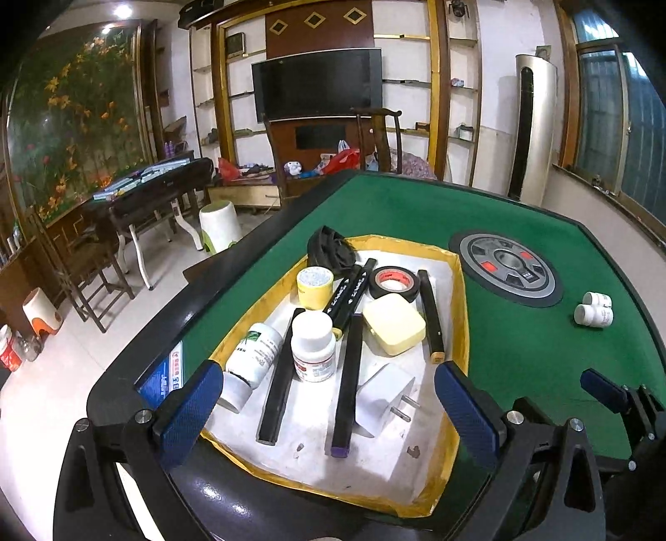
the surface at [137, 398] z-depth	0.18 meters.
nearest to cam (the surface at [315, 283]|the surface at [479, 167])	The surface at [315, 283].
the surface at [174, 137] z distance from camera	2.41 meters.
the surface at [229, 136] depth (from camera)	2.34 meters.
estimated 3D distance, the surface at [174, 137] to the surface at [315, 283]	3.47 meters.
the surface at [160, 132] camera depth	2.23 meters.
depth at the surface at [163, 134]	2.28 meters.
